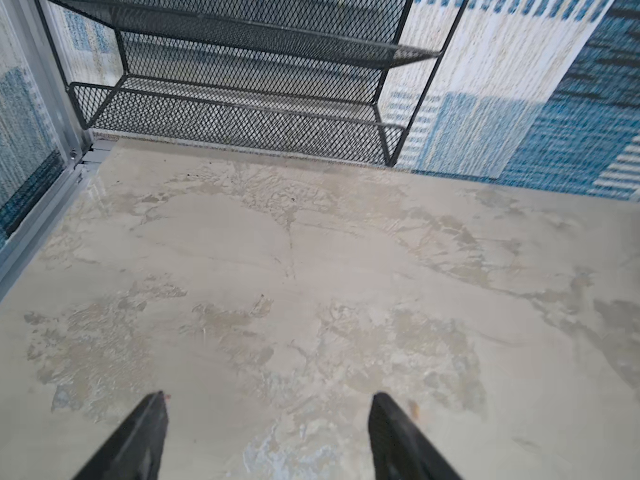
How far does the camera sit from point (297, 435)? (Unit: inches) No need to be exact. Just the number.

9

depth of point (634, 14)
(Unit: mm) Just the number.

404

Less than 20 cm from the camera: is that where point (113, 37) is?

no

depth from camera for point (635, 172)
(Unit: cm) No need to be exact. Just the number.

55

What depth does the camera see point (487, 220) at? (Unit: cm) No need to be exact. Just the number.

45

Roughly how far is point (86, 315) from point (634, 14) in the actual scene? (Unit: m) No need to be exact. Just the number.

0.63

